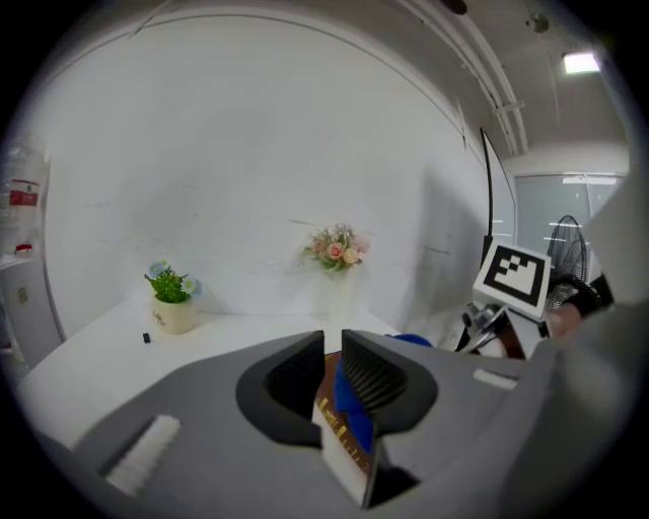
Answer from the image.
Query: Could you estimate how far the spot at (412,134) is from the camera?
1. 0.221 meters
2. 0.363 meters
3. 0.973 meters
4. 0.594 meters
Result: 4
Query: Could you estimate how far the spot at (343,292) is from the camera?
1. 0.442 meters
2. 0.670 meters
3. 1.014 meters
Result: 1
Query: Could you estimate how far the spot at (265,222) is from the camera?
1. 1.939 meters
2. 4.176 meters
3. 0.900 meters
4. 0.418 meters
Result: 4
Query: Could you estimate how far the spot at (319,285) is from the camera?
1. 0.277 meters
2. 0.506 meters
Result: 2
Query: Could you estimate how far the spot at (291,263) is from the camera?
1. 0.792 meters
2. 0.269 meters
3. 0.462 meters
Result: 3
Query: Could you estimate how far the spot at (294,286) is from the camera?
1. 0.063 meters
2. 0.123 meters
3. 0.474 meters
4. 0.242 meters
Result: 3
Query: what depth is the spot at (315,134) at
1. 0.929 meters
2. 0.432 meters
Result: 2
